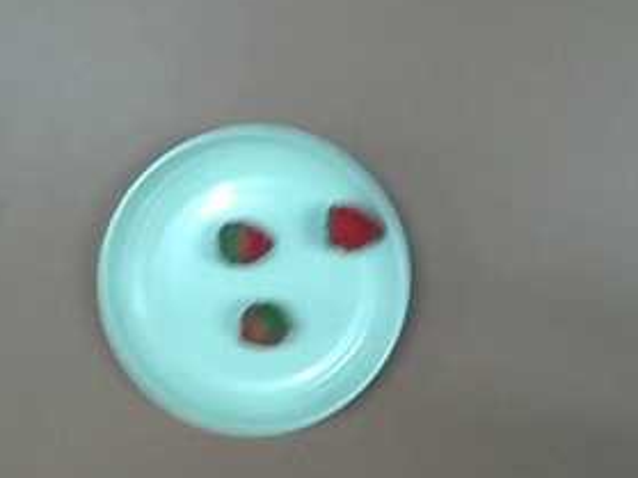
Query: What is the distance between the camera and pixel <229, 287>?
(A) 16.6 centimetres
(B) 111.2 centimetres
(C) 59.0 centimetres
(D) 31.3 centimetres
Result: (C)
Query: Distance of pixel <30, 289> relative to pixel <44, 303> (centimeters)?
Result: 1.3 centimetres
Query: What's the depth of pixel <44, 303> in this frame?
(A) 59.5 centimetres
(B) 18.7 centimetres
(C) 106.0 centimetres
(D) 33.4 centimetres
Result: (A)
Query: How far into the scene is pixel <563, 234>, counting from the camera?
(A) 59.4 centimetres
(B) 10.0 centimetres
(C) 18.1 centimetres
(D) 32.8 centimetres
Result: (A)
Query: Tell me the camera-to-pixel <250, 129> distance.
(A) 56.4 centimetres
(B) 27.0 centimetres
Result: (A)
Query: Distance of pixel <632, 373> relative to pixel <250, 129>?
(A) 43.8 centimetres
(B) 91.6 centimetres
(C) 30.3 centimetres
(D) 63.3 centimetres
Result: (C)
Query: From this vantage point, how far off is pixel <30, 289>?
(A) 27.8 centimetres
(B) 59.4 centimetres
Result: (B)
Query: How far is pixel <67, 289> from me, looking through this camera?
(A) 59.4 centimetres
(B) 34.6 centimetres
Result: (A)
